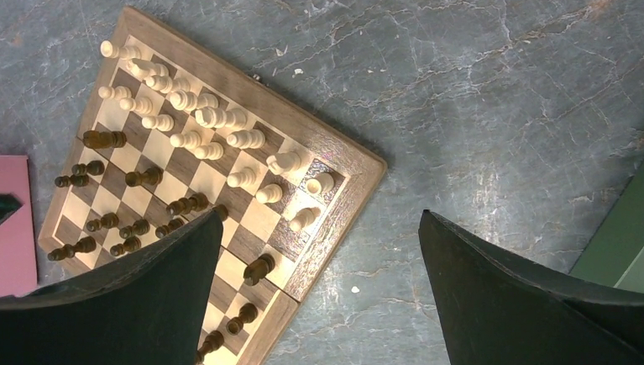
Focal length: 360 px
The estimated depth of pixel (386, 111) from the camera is 304 mm.
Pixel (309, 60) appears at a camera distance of 318 mm.
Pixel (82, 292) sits 73 mm from the camera.
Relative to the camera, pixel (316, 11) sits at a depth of 311 mm.
